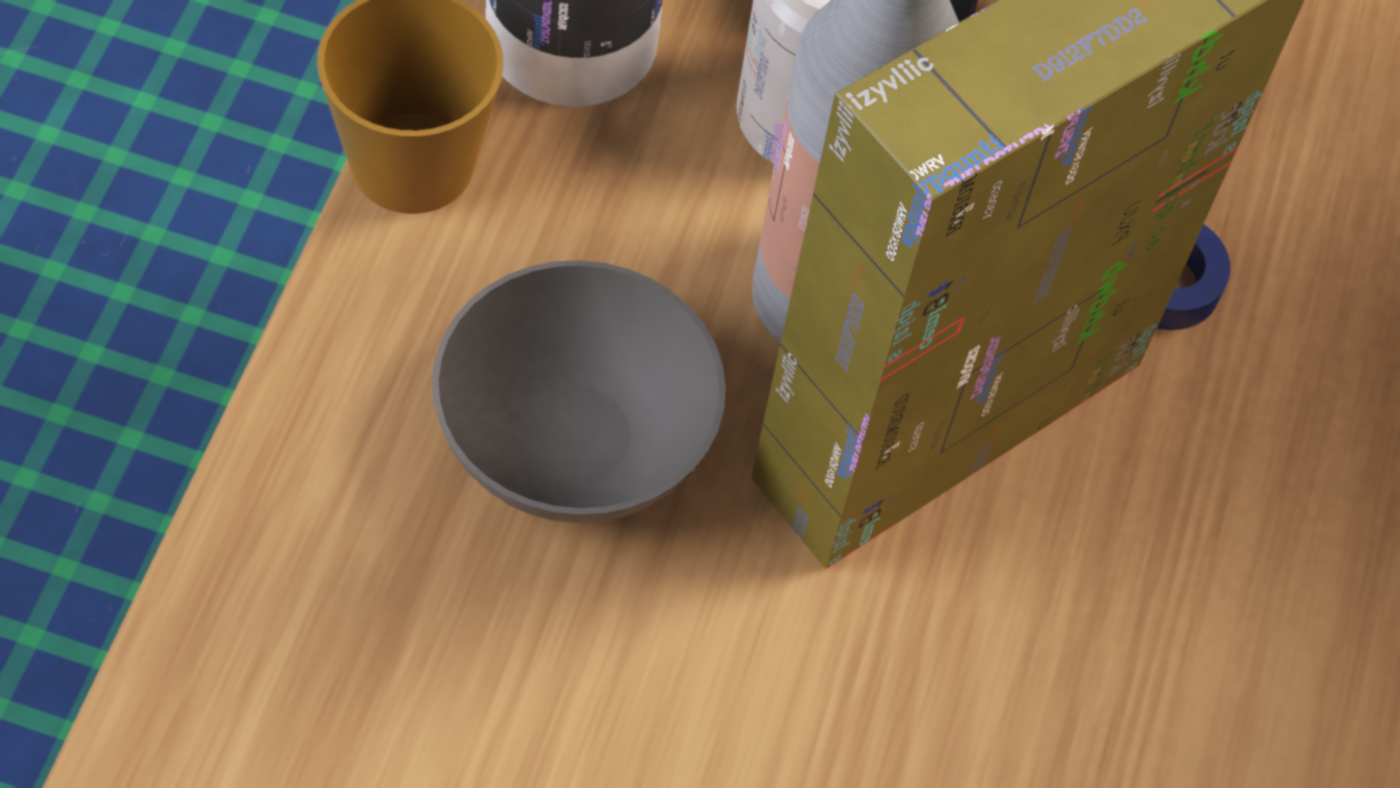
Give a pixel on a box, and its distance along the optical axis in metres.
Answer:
[997, 242], 1.025 metres

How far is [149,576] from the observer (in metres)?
1.180

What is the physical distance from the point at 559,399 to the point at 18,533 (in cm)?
79.2

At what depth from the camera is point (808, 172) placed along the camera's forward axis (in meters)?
1.151

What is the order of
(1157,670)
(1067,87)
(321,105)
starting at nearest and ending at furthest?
(1067,87) → (1157,670) → (321,105)

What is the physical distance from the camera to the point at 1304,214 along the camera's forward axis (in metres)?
1.333

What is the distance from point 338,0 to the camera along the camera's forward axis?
7.098 feet

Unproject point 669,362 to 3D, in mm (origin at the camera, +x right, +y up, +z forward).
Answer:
(-14, 15, 1232)

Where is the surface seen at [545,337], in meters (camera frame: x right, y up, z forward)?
(-0.073, 0.027, 1.240)

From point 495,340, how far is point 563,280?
4.2cm

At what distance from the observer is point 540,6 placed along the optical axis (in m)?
1.264

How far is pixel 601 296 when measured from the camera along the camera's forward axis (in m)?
1.233

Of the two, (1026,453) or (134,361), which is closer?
(1026,453)

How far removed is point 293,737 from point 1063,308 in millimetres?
382

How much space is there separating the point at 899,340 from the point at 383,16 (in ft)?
1.163

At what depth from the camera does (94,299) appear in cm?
200.3

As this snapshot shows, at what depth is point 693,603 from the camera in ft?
3.923

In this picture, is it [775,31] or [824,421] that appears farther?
[775,31]
